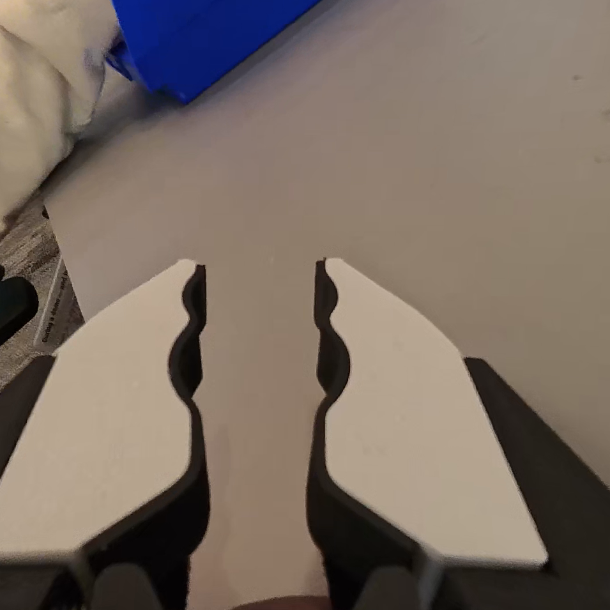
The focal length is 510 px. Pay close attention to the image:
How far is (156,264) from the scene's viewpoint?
11.74 inches

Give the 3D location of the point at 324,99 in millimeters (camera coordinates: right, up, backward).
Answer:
(11, 134, -336)

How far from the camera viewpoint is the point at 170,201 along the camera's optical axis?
0.338 meters

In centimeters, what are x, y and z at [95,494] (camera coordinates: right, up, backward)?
(-2.8, -2.5, -6.7)

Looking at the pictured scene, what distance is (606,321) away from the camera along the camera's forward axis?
174 millimetres

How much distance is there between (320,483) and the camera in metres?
0.071

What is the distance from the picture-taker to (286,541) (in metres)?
0.169

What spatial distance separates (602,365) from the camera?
0.166m

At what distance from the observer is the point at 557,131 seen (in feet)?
0.770

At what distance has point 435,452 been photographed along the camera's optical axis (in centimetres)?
7.7

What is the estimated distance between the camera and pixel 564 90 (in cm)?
25.0
